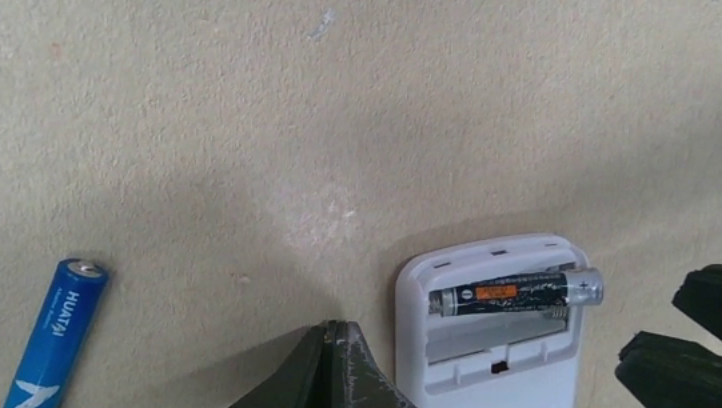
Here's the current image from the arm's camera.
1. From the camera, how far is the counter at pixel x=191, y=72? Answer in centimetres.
Relative to the camera, the counter at pixel x=191, y=72 sits at a depth of 12.1 cm.
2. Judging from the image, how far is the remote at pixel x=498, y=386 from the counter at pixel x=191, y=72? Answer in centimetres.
As the crow flies, the remote at pixel x=498, y=386 to the counter at pixel x=191, y=72 is 11.0 cm.
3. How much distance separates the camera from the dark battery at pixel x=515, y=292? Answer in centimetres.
Seen from the camera, the dark battery at pixel x=515, y=292 lies at a depth of 14.4 cm.
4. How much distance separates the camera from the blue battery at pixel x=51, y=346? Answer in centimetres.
From the look of it, the blue battery at pixel x=51, y=346 is 11.6 cm from the camera.
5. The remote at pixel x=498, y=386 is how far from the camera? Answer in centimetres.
From the lens, the remote at pixel x=498, y=386 is about 15.3 cm away.
